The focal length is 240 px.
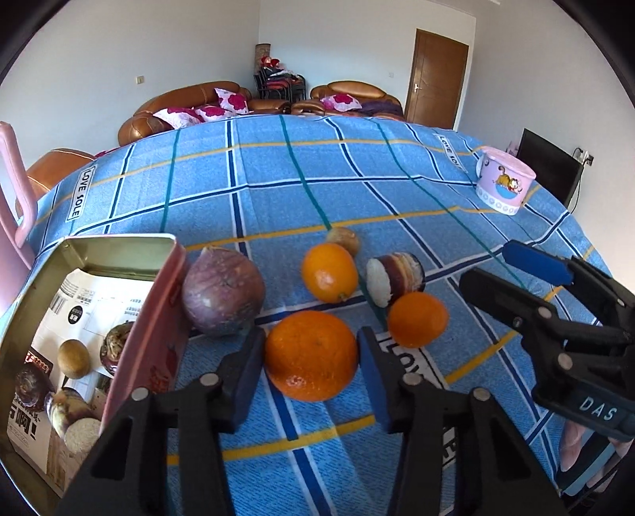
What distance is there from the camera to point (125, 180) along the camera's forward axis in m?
0.230

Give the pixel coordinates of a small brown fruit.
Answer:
(343, 239)

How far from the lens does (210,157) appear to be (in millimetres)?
262

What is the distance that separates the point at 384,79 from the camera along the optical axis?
2.826 metres

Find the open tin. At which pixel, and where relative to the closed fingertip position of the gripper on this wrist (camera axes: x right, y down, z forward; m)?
[119, 254], offset (-0.148, -0.048, 0.015)

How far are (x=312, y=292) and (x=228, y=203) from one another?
5.52 inches

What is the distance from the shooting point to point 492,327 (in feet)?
0.482

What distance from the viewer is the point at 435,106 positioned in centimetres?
291.6

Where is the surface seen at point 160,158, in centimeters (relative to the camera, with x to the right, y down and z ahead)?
(-20.0, -15.0, 25.1)

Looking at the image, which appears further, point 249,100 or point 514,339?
point 249,100

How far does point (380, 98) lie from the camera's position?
9.059 ft

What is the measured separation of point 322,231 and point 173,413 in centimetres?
18.0

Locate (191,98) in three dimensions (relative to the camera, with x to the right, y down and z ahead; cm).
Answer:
(-128.3, -186.6, 189.2)

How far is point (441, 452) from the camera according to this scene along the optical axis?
0.138 ft

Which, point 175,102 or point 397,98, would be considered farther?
point 397,98

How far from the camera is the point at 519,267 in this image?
0.125 meters

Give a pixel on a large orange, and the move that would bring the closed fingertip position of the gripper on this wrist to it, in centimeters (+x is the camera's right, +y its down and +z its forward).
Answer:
(312, 355), offset (0.1, 0.1, -3.1)

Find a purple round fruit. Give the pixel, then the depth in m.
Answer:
(222,292), 0.112 m

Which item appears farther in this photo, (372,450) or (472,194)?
(472,194)

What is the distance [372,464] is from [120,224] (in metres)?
0.303

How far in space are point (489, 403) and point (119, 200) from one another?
35.9 centimetres
